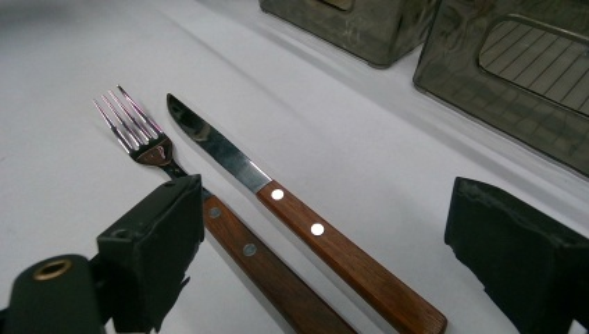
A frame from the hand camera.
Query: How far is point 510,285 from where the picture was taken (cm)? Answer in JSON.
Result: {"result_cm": 6.9}
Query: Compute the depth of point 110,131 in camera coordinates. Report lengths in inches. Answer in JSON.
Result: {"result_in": 7.6}
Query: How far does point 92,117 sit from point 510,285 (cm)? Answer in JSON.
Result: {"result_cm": 23.7}
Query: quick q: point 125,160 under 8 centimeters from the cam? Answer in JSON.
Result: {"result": false}
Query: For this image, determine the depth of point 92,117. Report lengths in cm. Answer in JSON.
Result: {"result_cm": 20.2}
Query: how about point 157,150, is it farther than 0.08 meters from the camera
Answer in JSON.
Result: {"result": true}
